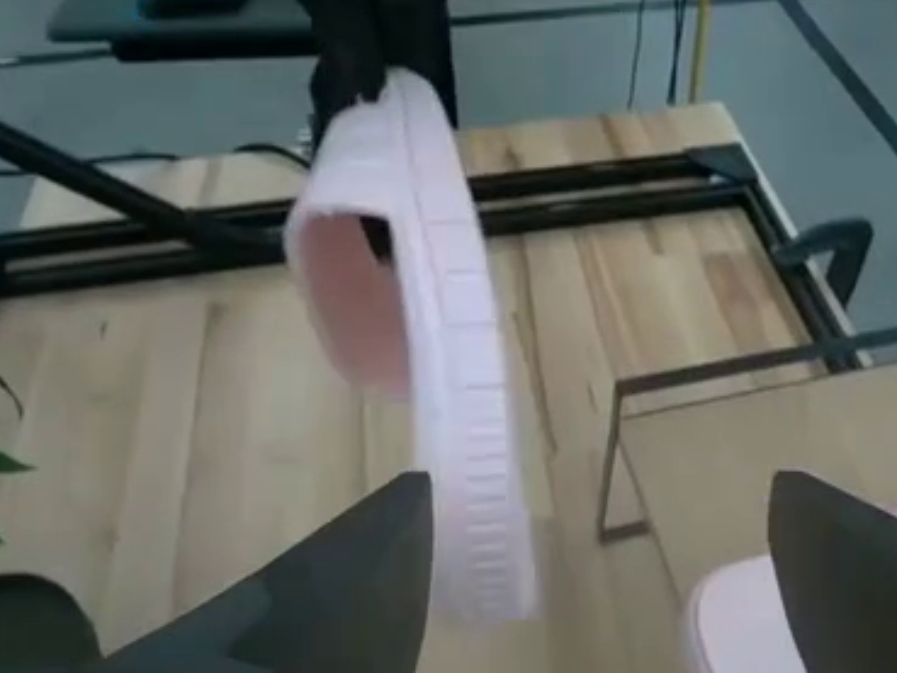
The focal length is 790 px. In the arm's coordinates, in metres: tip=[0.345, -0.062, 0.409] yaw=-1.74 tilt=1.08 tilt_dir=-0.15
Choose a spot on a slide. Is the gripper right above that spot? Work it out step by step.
Slide: at (436, 382)
Spot straight below the gripper: below the picture
Error right in the picture ≈ -0.043 m
Error up in the picture ≈ 0.083 m
Picture right, in the arm's axes = (cos(yaw), sin(yaw)) = (cos(-1.74), sin(-1.74)) = (-0.168, -0.986)
Picture up, in the arm's axes = (-sin(yaw), cos(yaw)) = (0.986, -0.168)
Move = error right × picture right + error up × picture up = -0.043 × (-0.168, -0.986) + 0.083 × (0.986, -0.168) = (0.089, 0.028) m
New position = tip + move = (0.345, -0.062) + (0.089, 0.028) = (0.434, -0.034) m
Length of the move = √(0.089² + 0.028²) = 0.093 m
Lined up (within 0.02 m)? 0.093 ≥ 0.02, so no
